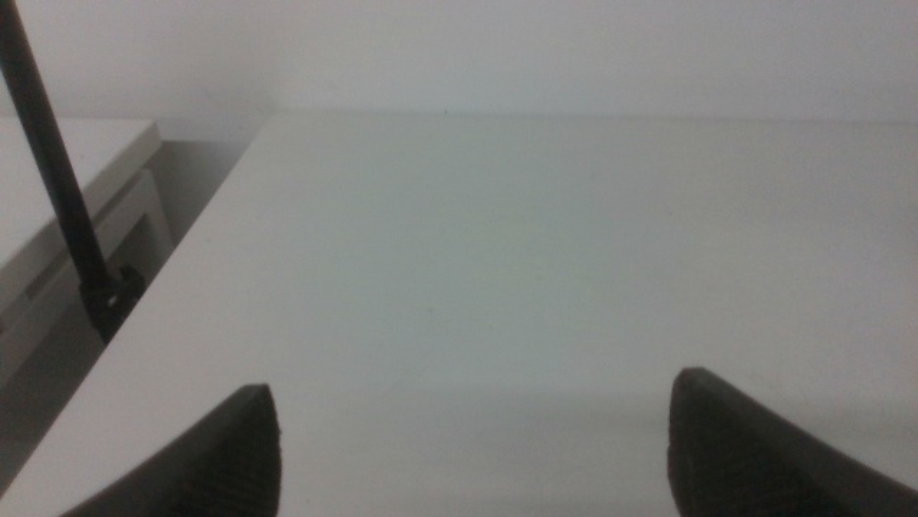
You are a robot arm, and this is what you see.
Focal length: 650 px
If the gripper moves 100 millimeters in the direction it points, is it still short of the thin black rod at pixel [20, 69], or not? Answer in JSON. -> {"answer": true}
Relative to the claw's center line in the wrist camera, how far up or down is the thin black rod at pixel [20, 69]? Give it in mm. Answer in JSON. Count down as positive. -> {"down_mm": -31}
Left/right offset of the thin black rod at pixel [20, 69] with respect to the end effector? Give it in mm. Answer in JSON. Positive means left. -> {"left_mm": 271}
